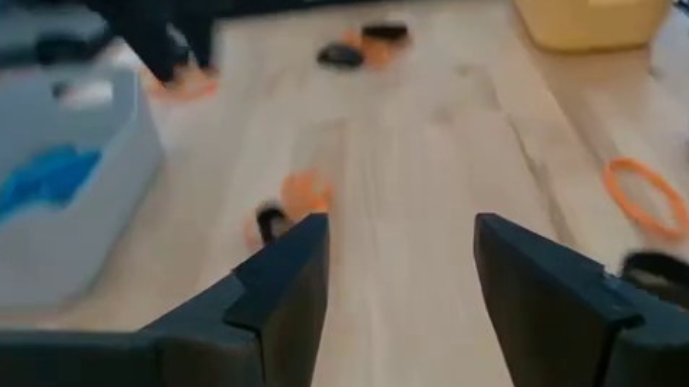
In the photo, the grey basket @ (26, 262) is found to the left of the gripper.
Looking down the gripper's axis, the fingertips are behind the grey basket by 139 millimeters.
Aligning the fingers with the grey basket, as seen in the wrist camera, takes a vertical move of 94 millimeters down.
